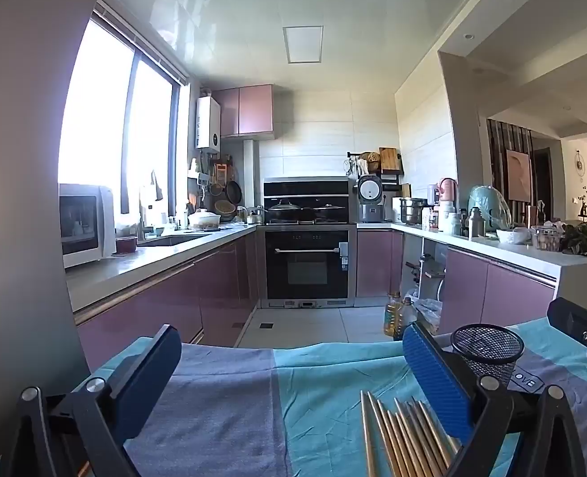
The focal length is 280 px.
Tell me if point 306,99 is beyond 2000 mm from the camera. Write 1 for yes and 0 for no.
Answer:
1
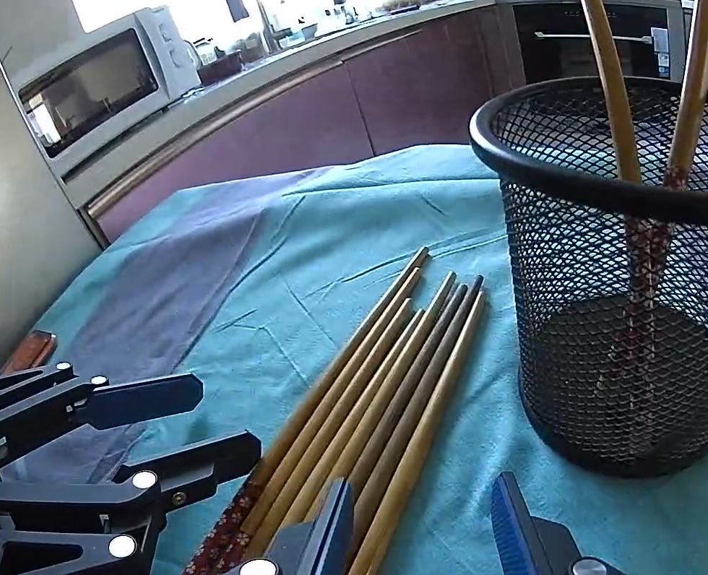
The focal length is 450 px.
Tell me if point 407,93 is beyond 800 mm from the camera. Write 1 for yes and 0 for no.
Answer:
1
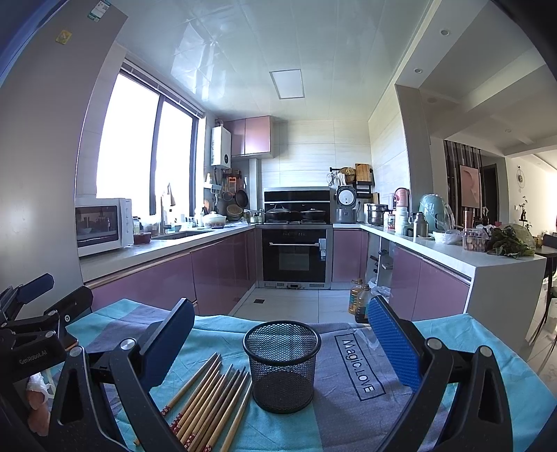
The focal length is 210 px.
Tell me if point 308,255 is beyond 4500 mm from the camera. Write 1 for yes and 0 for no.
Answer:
0
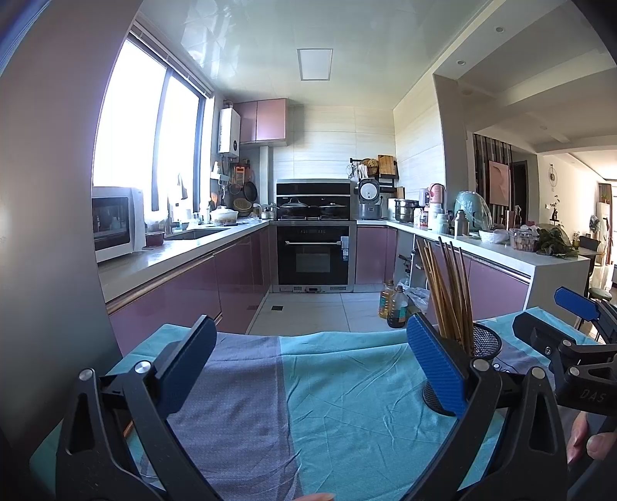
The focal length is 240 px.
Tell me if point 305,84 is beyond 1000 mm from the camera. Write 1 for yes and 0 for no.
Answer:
1
